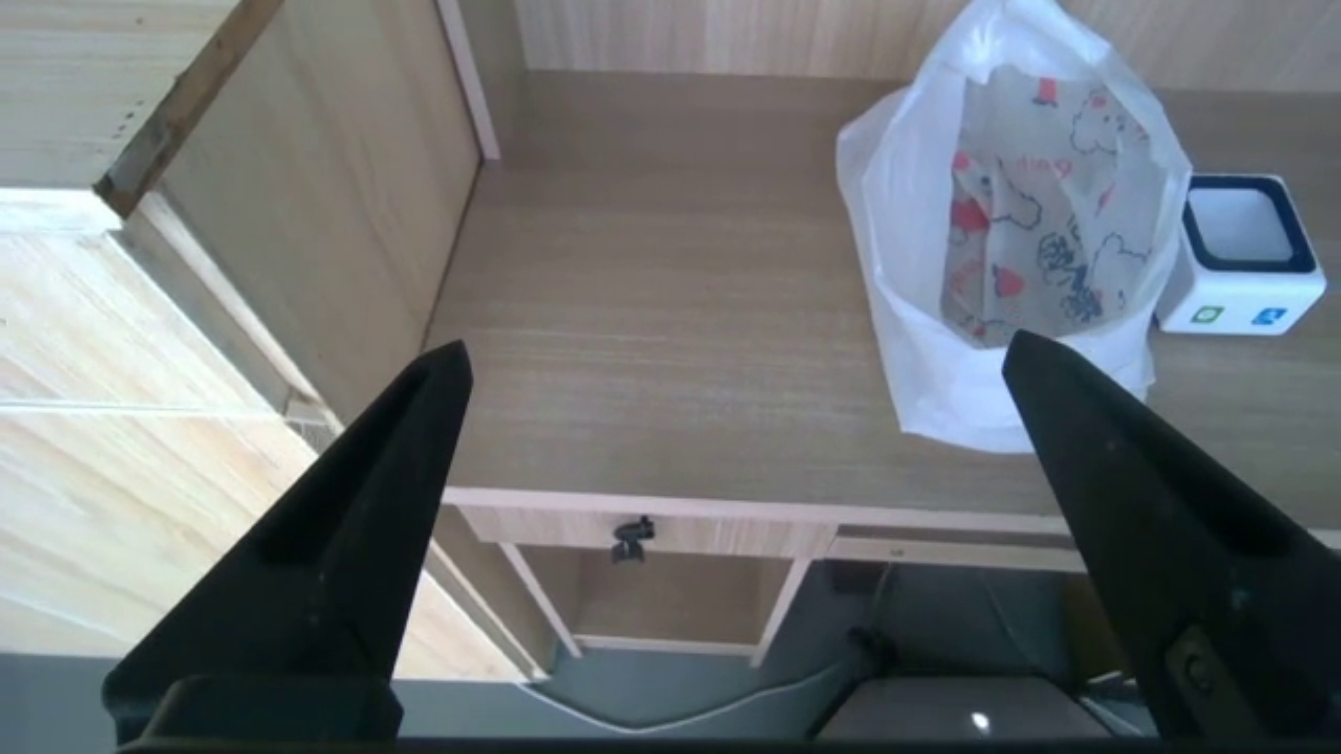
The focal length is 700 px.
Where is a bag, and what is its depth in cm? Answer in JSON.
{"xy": [1017, 170], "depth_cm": 57.8}
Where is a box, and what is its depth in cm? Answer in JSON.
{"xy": [1245, 285], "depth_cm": 47.4}
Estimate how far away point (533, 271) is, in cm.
54.8
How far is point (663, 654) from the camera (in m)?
1.045
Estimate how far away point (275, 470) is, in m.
0.406
